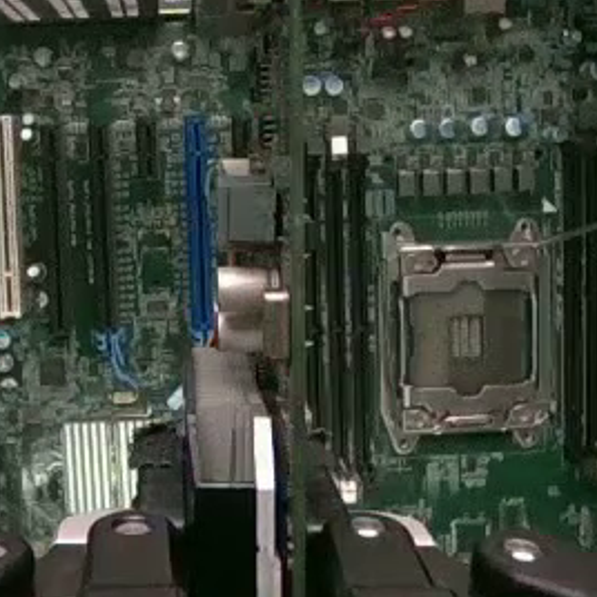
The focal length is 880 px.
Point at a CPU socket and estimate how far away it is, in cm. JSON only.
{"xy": [466, 328], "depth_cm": 38.3}
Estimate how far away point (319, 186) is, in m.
0.379
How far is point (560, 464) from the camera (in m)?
0.391
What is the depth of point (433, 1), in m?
0.358
